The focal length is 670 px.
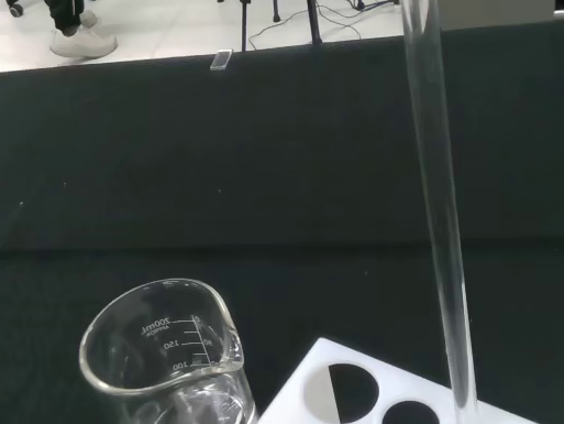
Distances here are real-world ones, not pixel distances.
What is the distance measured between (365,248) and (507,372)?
0.133m

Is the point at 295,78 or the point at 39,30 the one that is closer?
the point at 295,78

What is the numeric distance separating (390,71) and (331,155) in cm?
15.0

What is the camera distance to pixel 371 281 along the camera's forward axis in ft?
1.453

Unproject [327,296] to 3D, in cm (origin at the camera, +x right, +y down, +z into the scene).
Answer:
(2.9, 5.5, 43.9)

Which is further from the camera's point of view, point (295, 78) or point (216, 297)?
point (295, 78)

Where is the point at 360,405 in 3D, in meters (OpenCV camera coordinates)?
(0.033, 0.082, 0.286)

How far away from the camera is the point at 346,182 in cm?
53.3

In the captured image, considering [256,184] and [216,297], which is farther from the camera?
[256,184]

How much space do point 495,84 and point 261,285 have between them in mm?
307

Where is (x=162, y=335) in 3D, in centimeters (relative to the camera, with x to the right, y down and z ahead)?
(-6.1, 6.3, 34.6)

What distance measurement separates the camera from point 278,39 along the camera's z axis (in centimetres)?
262.8

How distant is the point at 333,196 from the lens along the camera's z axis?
52.1 centimetres

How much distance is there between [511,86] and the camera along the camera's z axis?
0.602 metres

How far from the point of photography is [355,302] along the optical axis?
1.415ft

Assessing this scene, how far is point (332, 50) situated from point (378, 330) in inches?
15.78

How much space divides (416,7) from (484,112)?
0.448 meters

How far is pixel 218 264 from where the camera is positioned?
48.3 centimetres

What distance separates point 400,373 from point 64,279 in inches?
12.10

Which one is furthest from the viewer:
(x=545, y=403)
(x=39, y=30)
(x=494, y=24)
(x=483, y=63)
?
(x=39, y=30)

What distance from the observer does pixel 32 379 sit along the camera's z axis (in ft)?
1.410

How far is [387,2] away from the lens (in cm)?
271.1

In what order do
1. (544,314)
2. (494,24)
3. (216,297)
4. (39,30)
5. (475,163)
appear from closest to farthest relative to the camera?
1. (216,297)
2. (544,314)
3. (475,163)
4. (494,24)
5. (39,30)
